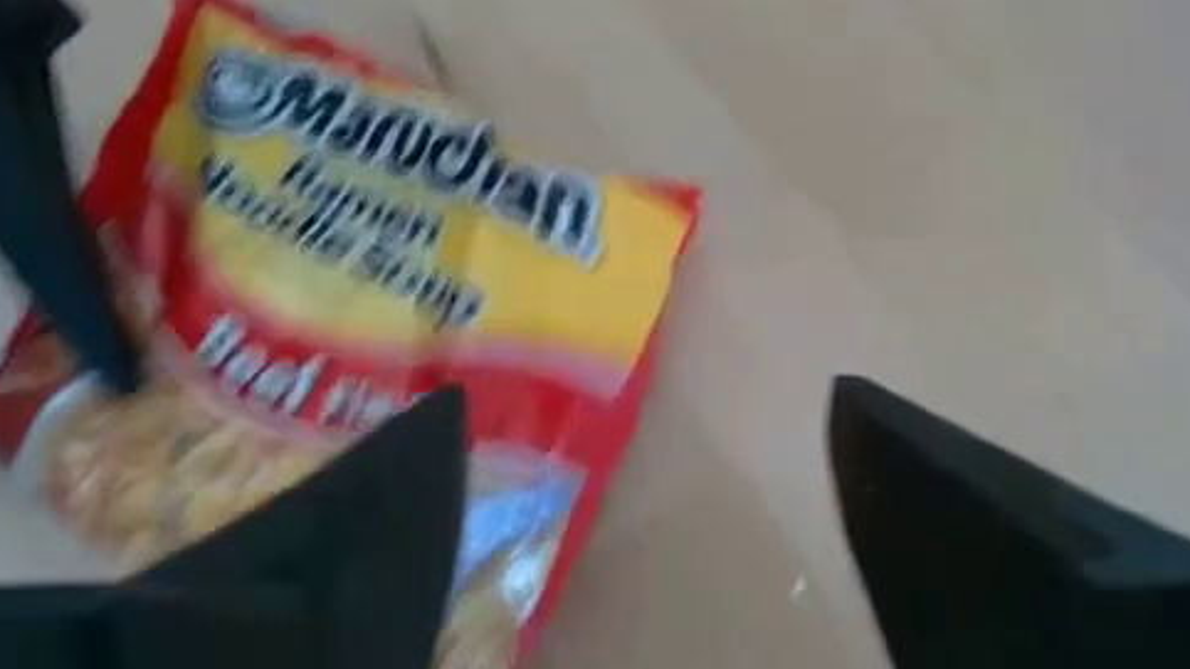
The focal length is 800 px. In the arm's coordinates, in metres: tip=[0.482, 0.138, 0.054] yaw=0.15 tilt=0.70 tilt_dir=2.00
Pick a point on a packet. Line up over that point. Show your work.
Packet: at (359, 262)
Going straight down, the gripper lands at: (684, 459)
Error right in the image ≈ -0.059 m
Error up in the image ≈ 0.036 m
Image right, in the arm's axes = (cos(yaw), sin(yaw)) = (cos(0.15), sin(0.15)) = (0.989, 0.149)
Image up, in the arm's axes = (-sin(yaw), cos(yaw)) = (-0.149, 0.989)
Move = error right × image right + error up × image up = -0.059 × (0.989, 0.149) + 0.036 × (-0.149, 0.989) = (-0.064, 0.027) m
Goal = tip + move = (0.482, 0.138) + (-0.064, 0.027) = (0.418, 0.165) m
Distance to move = √((-0.064)² + 0.027²) = 0.069 m
Lined up to begin with (within 0.02 m)? 0.069 ≥ 0.02, so no
